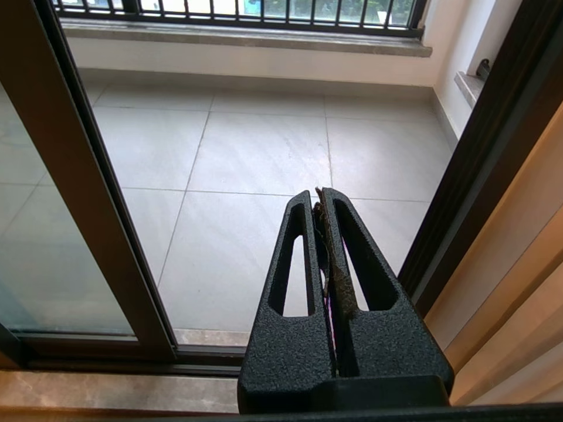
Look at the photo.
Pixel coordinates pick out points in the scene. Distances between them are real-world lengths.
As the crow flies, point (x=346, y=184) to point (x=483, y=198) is 4.0 feet.
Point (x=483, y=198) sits 1.7 feet from the camera.
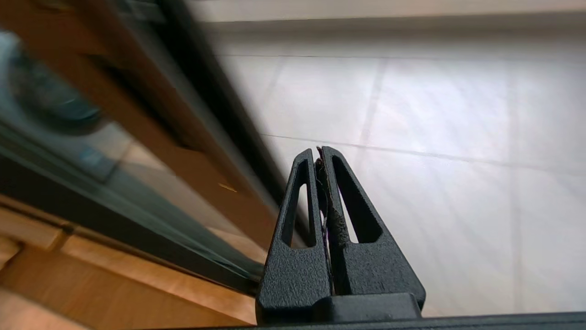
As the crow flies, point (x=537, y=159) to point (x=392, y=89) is 2.4 feet.
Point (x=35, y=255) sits 5.1 feet from the camera.
